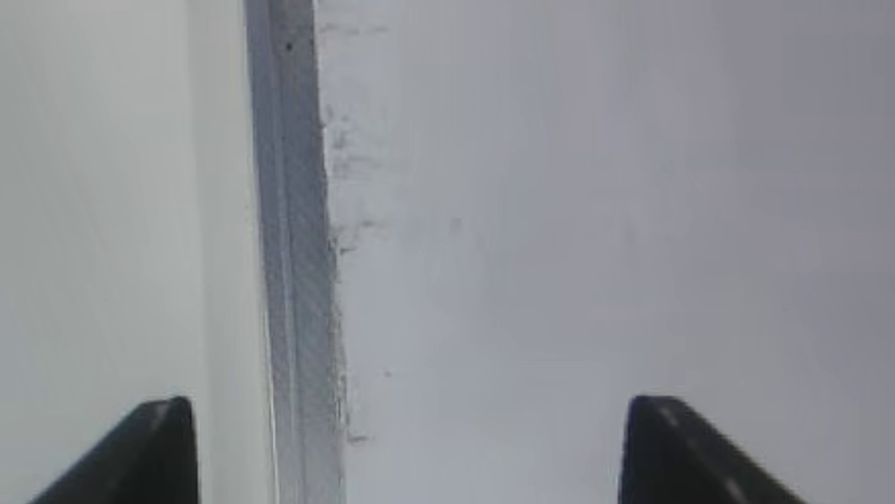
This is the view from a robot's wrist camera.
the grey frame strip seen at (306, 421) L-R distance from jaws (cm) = left 2.4
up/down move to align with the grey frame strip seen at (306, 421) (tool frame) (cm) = down 6.7
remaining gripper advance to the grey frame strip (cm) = 11.3
